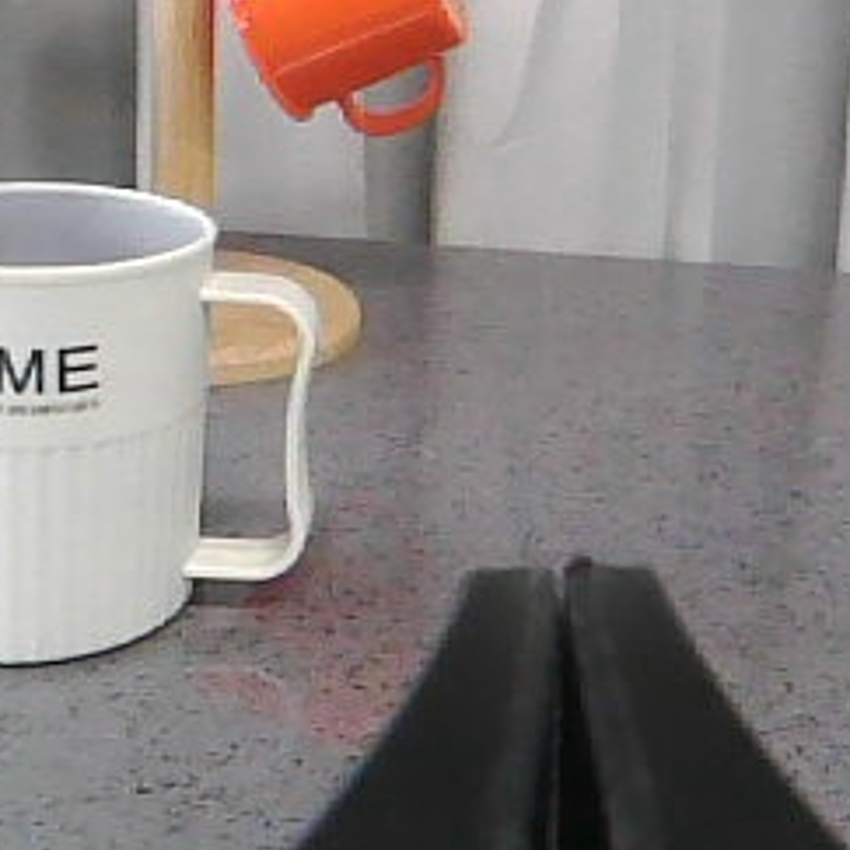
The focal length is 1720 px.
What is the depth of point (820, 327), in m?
0.69
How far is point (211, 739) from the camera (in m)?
0.38
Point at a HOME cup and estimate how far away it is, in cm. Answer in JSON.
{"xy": [22, 316], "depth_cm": 37.2}
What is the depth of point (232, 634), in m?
0.42
